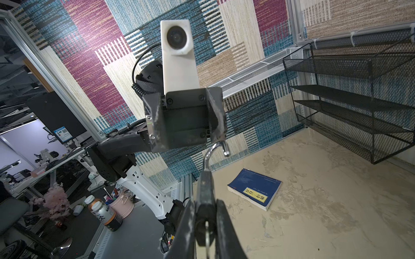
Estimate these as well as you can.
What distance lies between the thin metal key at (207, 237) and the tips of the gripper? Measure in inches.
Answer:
1.0 inches
